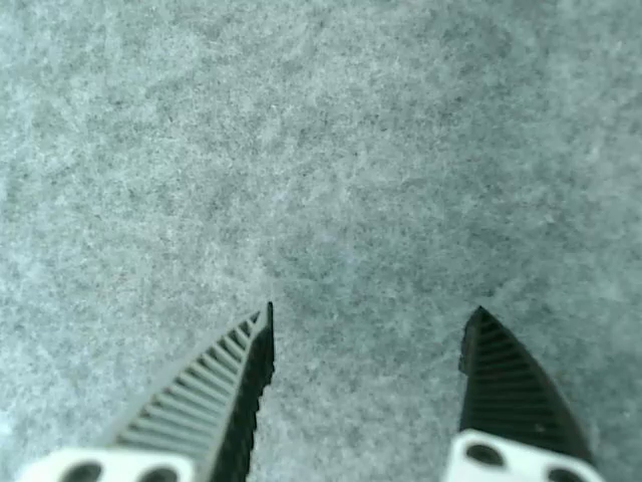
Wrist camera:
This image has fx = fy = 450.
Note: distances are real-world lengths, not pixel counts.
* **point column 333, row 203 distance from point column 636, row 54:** 11 centimetres
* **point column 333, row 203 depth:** 15 centimetres
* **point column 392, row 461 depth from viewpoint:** 14 centimetres
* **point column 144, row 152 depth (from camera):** 15 centimetres
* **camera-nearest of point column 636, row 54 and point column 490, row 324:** Point column 490, row 324
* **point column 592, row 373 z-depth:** 14 centimetres
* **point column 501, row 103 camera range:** 14 centimetres
